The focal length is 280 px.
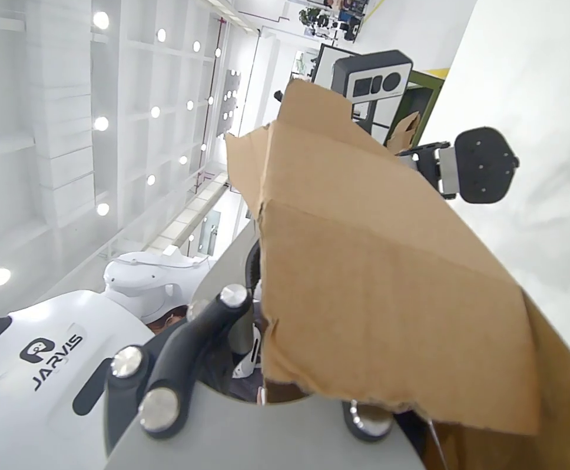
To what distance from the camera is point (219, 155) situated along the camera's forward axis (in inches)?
282.92

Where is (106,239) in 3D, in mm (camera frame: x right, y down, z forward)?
(-3534, 96, 5319)

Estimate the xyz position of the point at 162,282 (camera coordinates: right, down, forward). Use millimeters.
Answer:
(-239, 91, 530)

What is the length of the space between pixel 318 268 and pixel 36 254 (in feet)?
18.625

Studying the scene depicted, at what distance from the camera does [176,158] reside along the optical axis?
6.655 metres

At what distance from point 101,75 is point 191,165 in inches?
118.74

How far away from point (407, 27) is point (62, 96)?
469.5 cm

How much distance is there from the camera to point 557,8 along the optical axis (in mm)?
301

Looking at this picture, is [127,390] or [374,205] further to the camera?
[374,205]

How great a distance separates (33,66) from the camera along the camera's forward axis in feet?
11.085

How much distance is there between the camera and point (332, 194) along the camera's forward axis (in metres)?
0.090

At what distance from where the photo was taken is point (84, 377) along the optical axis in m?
0.315

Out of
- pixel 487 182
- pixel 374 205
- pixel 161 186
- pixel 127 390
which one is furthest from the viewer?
pixel 161 186

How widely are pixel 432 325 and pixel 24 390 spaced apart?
39.7 cm

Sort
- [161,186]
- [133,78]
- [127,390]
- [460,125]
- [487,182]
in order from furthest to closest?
[161,186] → [133,78] → [460,125] → [487,182] → [127,390]

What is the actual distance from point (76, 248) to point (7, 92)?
261.9 cm

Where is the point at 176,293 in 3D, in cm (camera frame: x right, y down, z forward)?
(-22.6, 12.0, 57.1)

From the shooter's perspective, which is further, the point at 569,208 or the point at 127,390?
the point at 569,208

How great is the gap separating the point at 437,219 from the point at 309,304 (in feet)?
0.188

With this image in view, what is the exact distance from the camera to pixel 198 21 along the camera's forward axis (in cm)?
605.4

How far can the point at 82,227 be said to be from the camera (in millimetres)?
4762

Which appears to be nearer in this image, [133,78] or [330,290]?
[330,290]

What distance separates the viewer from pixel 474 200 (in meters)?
0.220
